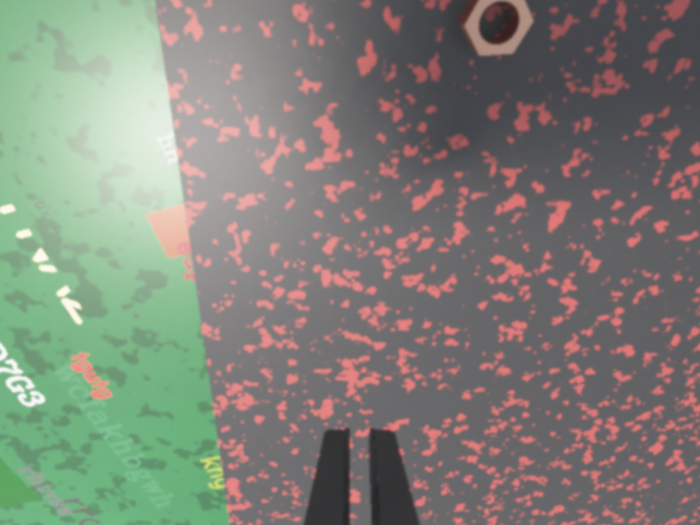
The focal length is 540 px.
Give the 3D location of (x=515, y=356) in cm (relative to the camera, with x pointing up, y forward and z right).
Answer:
(-3.1, 17.8, 5.4)

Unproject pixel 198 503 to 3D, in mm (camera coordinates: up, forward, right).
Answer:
(-95, 213, -60)

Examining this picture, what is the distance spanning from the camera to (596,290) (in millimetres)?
165

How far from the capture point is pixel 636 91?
0.435 ft

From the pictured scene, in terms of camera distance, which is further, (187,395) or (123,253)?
(187,395)

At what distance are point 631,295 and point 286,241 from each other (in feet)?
0.350

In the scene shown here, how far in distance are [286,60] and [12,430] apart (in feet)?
0.522

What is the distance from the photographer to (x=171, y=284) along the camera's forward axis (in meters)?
0.157

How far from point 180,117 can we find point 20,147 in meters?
0.041

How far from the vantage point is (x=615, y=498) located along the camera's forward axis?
0.732 ft

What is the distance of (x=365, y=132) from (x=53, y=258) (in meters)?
0.094

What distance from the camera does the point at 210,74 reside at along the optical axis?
4.95 inches

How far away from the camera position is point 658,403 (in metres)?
0.193

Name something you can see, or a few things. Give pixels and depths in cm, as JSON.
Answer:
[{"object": "nut", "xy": [512, 29], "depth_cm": 12.0}]

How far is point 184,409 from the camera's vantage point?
185 millimetres

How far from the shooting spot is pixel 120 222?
145 mm
